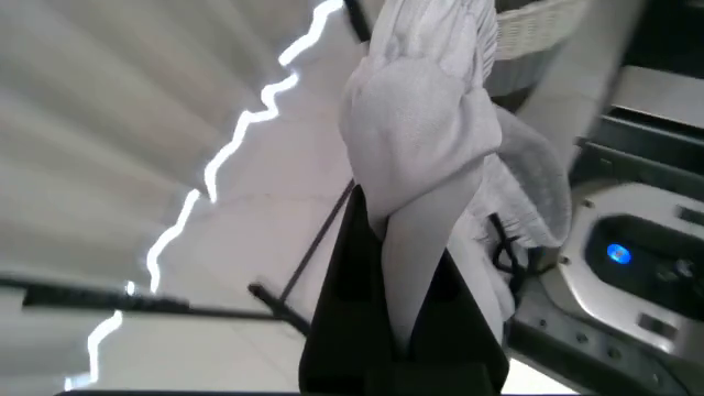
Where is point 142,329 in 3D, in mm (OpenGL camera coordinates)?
(-766, -477, -1307)

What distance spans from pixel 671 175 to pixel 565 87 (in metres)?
0.887

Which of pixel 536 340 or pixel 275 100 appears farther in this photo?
pixel 275 100

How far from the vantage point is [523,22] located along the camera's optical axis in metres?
0.725

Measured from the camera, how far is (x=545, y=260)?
1.120ft

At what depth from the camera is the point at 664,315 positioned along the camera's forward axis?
300mm

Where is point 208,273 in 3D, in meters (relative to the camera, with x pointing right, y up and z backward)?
(-0.514, -0.265, -1.293)

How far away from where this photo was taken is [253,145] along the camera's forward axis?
143.1cm

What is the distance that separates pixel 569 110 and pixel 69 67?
4.567 feet

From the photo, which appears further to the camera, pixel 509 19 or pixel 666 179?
pixel 509 19

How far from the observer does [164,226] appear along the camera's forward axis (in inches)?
54.24

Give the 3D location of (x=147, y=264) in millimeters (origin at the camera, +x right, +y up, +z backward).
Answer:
(-778, -248, -1366)

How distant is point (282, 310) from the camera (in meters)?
1.120

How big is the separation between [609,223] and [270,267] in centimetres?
104.3

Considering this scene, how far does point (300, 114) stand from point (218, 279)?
2.261ft

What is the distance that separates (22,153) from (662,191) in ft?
4.244

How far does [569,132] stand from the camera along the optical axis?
3.401 ft

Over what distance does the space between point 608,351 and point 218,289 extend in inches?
46.65

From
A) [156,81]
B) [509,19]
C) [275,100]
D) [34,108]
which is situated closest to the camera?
[509,19]

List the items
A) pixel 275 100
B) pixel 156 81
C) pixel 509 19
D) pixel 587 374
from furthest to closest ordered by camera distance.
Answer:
pixel 275 100
pixel 156 81
pixel 509 19
pixel 587 374

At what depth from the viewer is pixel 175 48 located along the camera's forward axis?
3.637 ft

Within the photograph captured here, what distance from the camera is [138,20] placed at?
0.993 meters

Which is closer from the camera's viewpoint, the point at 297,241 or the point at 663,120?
the point at 663,120
